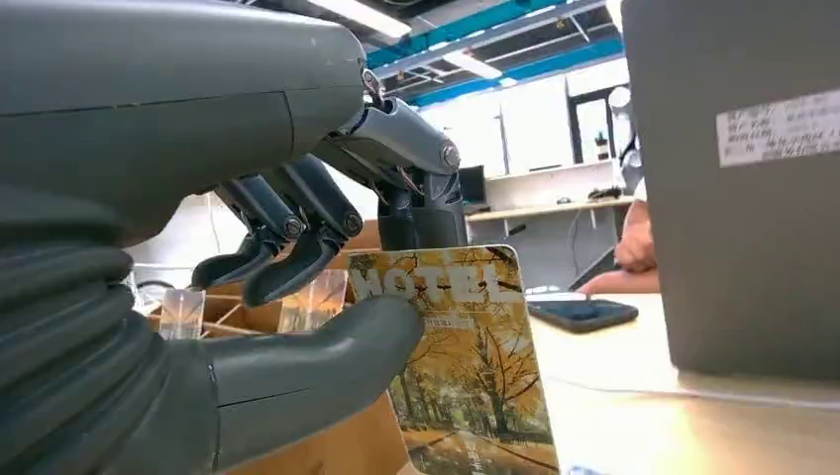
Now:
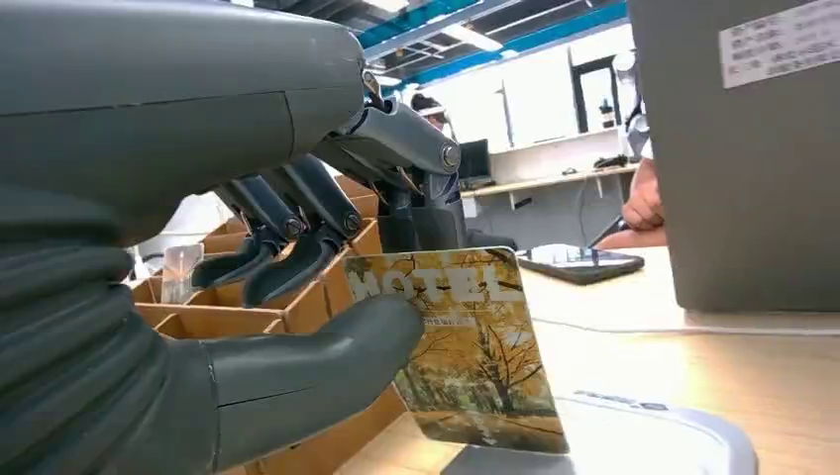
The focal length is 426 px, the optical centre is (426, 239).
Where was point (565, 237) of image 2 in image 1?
[557, 267]
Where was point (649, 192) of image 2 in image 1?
[642, 233]
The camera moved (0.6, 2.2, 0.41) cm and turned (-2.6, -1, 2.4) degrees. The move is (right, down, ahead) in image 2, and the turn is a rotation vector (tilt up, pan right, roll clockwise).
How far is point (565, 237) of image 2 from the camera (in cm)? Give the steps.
Same point in image 1: (557, 267)
Lens distortion: small
Corrected for the turn = (557, 267) rotated by (2.6, 1, -2.4) degrees = (566, 242)
Shift in y = 242 - 237 = 5 px, too small to triangulate
Depth by eye ~ 249.3 cm
